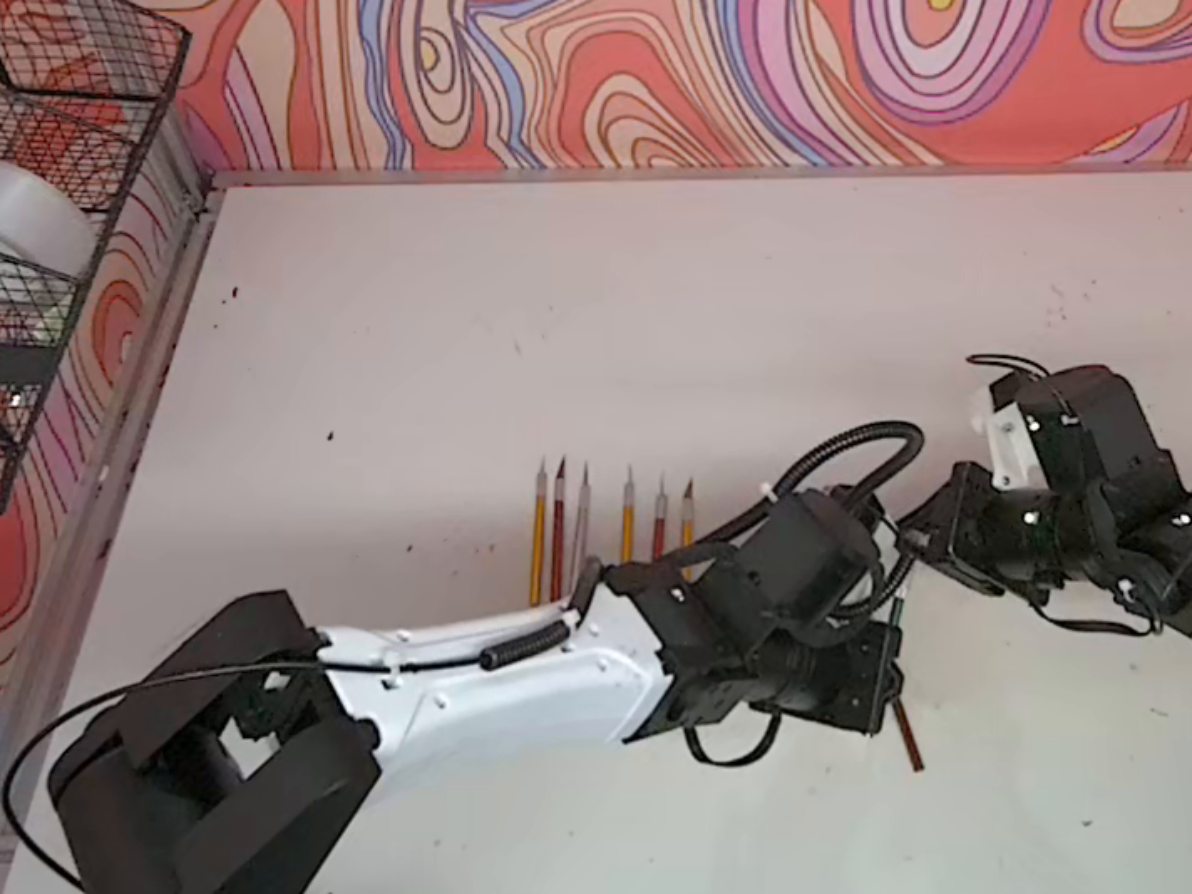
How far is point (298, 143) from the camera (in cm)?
123.2
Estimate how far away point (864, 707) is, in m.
0.73
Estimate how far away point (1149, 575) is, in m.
0.64
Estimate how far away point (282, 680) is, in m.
0.49
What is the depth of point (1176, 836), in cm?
84.6
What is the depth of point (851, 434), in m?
0.67
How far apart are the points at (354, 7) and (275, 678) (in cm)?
76.6
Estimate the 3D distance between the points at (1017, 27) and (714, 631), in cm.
71.8
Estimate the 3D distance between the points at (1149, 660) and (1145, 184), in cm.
51.5
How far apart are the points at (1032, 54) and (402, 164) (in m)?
0.64
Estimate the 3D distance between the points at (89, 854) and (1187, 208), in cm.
106.8
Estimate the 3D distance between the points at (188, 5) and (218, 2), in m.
0.03
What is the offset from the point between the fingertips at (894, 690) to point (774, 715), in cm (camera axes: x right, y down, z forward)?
-8.6, -1.6, -9.5
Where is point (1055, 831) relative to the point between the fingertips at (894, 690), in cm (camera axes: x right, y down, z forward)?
11.2, 10.0, 1.0
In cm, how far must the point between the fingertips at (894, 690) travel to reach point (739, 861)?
15.3
